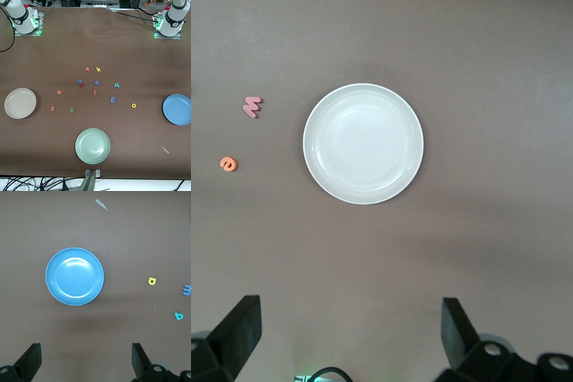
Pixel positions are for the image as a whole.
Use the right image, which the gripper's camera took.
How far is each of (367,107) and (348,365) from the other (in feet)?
1.715

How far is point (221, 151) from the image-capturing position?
532 mm

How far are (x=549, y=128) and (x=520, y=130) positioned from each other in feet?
0.161

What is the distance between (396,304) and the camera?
1.980 feet

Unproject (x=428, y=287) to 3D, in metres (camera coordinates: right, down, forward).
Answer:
(0.089, 0.186, 0.594)

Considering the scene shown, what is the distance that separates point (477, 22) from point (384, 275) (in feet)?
1.515

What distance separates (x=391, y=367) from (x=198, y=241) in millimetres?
467

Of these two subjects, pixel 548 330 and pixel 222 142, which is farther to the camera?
pixel 548 330

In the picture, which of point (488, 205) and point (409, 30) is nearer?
point (409, 30)

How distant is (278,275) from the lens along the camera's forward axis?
59.1 centimetres

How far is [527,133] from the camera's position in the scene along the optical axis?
52.2 cm

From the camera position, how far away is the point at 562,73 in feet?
1.638

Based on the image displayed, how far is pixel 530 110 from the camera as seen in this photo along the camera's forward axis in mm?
513

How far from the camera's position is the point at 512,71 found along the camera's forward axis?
0.498 meters

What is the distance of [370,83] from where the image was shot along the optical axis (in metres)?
0.503

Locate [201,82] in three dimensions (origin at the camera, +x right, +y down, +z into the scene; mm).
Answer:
(-302, -181, 502)

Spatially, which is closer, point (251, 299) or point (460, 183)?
point (251, 299)
